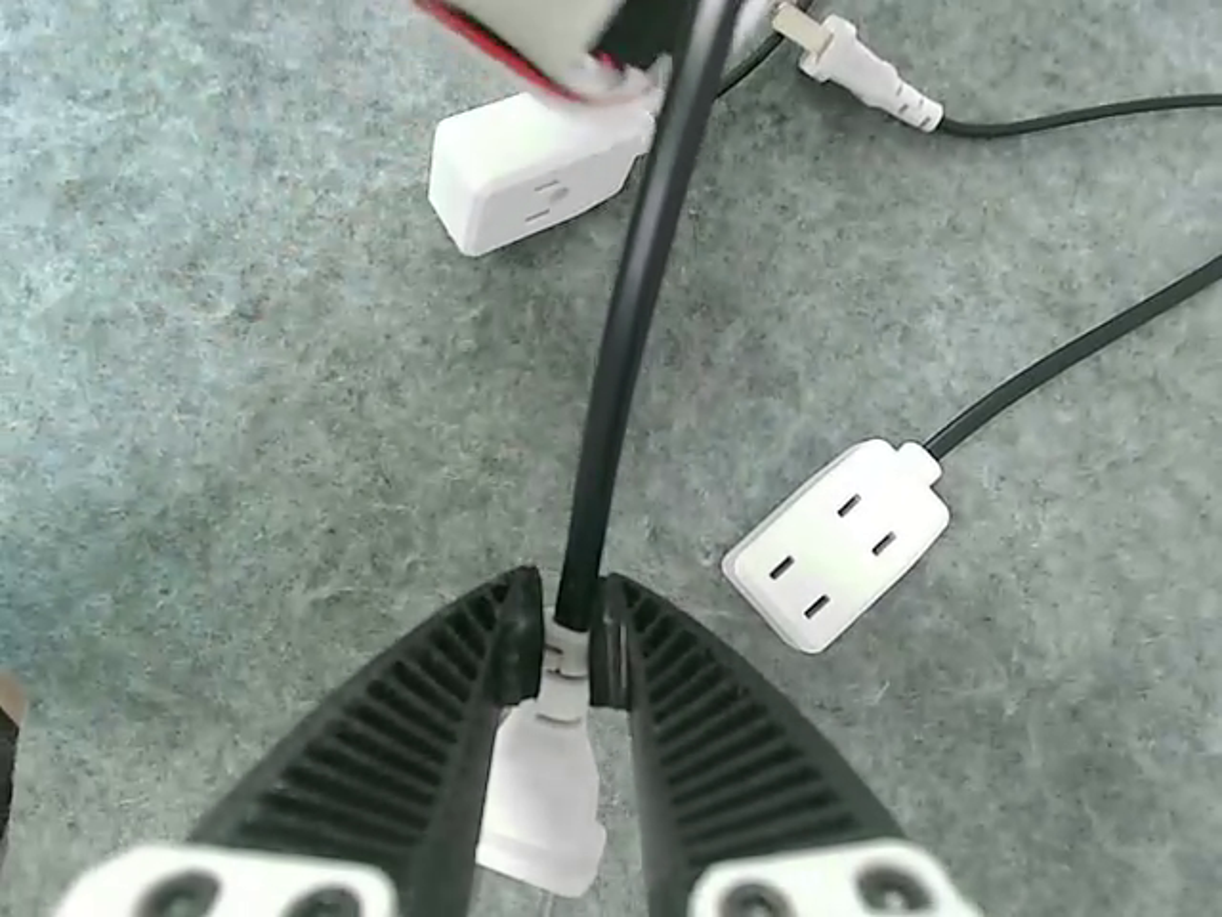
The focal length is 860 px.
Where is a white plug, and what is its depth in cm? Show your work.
Location: (863, 520)
Opposite edges: (762, 614), (930, 458)
Apparent size = sqrt((930 - 762)**2 + (614 - 458)**2) = 229 px
Physical size ~ 5.8 cm
Distance from the camera = focal length * physical size / apparent size = 860 * 5.8 / 229 = 21.8 cm
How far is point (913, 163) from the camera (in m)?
0.24
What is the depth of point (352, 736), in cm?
9.3
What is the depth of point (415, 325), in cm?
22.4
